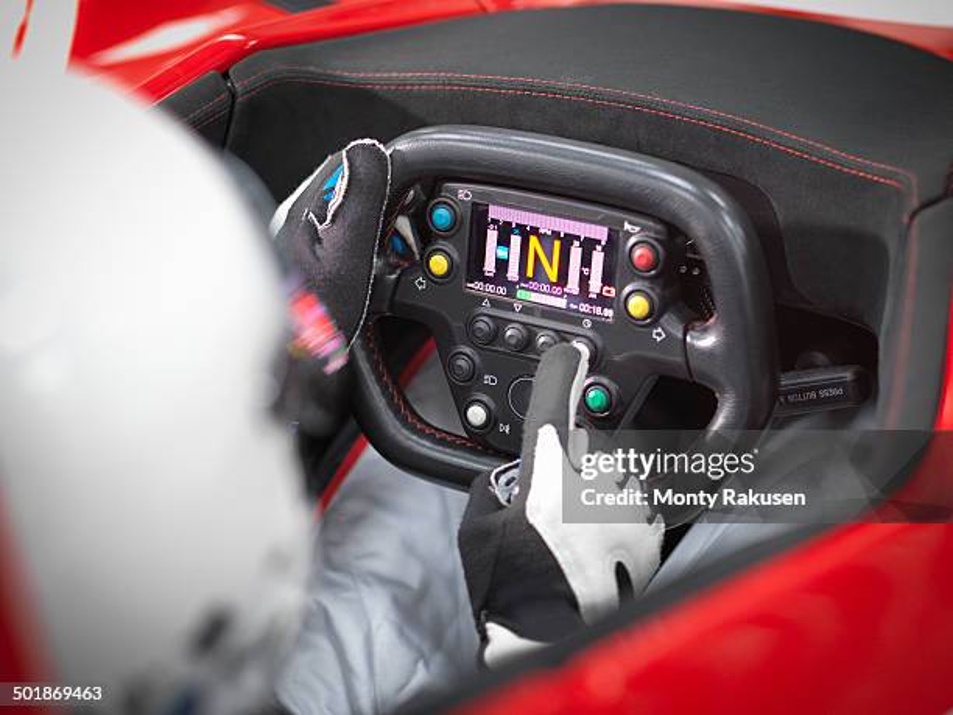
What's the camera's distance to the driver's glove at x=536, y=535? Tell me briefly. 4.0 feet.
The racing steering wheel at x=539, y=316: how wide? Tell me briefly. About 0.9 feet.
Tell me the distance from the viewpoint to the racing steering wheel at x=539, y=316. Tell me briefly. Somewhere near 4.5 feet.
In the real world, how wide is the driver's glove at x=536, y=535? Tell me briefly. Around 0.4 feet across.
